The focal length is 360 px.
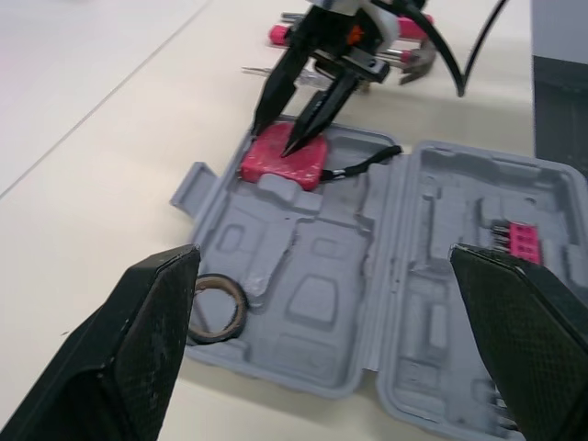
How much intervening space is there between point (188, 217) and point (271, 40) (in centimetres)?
23.2

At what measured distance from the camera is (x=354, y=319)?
20.6 cm

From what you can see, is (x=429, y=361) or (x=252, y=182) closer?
(x=429, y=361)

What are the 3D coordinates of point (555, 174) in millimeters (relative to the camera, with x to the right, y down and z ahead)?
(177, -33, 241)

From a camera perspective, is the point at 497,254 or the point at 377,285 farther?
the point at 377,285

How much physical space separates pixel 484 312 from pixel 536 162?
0.214 metres

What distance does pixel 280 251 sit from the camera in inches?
9.16

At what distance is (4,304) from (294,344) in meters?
0.191

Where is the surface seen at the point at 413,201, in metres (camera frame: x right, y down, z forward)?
(0.079, -0.013, 0.240)

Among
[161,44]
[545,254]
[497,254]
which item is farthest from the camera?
[161,44]

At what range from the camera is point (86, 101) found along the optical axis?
1.206 feet

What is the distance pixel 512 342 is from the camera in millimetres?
74

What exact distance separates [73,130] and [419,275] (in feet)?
1.099

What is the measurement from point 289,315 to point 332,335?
0.027 metres

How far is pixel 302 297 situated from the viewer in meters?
0.216

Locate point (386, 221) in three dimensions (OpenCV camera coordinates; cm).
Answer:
(5.9, 0.0, 23.5)

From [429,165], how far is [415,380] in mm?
154

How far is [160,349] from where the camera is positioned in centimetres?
7.2

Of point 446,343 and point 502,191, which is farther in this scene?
point 502,191

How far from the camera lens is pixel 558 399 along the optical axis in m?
0.062

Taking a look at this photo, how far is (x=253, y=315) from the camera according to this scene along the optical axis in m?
0.211

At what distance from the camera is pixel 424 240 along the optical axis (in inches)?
8.95

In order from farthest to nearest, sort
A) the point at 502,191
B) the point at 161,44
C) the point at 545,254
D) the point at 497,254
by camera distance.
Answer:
1. the point at 161,44
2. the point at 502,191
3. the point at 545,254
4. the point at 497,254
